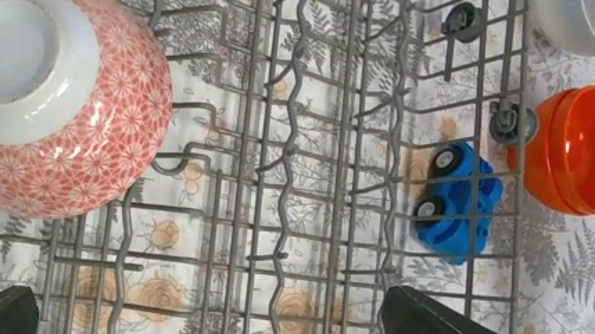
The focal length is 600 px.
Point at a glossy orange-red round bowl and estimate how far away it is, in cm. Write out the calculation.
Location: (588, 137)
Edge pixels: (589, 86), (589, 212)
Size in the image = 212 - 86 = 126 px
True size: about 11.0 cm
Depth = focal length * true size / size in the image = 600 * 11.0 / 126 = 52.4 cm
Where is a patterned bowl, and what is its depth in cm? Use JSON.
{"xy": [49, 68], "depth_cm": 23.4}
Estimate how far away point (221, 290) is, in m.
0.387
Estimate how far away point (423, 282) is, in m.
0.490
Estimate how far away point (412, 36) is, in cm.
49.0
